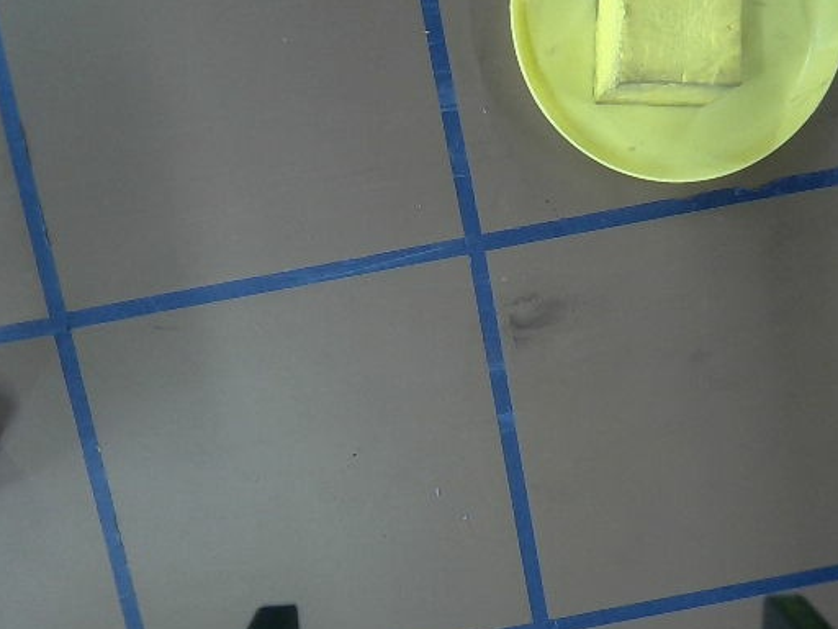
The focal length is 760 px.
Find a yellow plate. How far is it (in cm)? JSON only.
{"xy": [565, 90], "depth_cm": 42.7}
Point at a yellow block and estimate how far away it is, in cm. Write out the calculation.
Position in the image: (675, 27)
Endpoints: (596, 29), (741, 33)
Size in the image = √((741 − 596)² + (33 − 29)²) = 145 px
True size ≈ 7.5 cm
Depth = focal length × true size ÷ size in the image = 760 × 7.5 ÷ 145 = 39.3 cm
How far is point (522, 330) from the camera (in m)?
0.45
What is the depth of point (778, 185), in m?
0.44
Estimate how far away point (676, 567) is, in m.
0.47
